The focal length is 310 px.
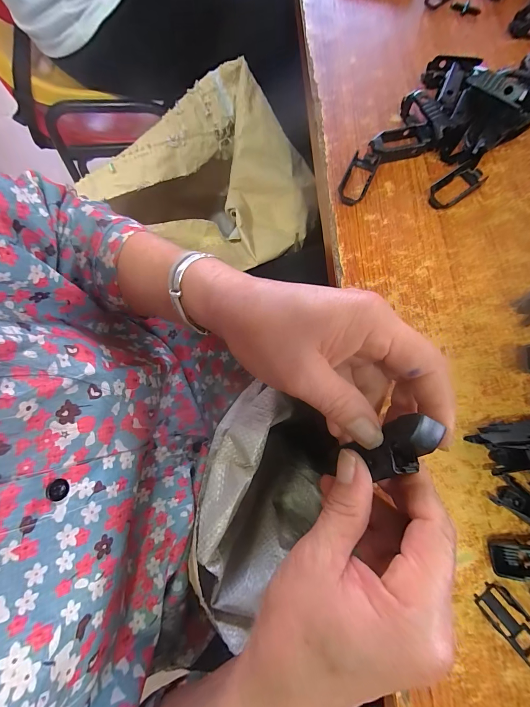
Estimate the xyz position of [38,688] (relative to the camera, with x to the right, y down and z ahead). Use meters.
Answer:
(-0.105, 0.156, 0.143)

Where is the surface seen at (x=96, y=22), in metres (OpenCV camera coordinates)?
(-0.241, -0.471, 0.437)

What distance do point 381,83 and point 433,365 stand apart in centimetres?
28.7

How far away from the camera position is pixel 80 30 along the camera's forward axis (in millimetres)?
441

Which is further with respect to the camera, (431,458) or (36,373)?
(431,458)

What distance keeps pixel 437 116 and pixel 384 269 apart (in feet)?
0.45

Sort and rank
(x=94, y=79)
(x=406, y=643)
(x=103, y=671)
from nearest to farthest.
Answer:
(x=406, y=643), (x=103, y=671), (x=94, y=79)

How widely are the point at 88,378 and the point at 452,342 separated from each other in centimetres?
26.0

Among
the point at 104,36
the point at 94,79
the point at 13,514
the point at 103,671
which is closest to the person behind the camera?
the point at 13,514

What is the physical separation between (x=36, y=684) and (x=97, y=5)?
2.316ft

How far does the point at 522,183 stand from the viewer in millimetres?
261

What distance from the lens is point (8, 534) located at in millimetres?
156

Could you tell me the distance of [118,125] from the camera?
0.62 meters

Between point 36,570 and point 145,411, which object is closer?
point 36,570

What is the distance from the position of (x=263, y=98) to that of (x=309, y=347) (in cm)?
44.6

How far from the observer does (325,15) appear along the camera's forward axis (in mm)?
309

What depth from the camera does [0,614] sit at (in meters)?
0.15

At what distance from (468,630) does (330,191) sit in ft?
1.06

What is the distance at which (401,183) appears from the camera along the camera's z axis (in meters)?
0.26

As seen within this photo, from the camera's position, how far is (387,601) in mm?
127

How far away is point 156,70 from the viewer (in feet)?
1.79

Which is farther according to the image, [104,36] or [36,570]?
[104,36]

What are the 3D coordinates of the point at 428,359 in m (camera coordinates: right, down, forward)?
(0.081, 0.003, 0.152)
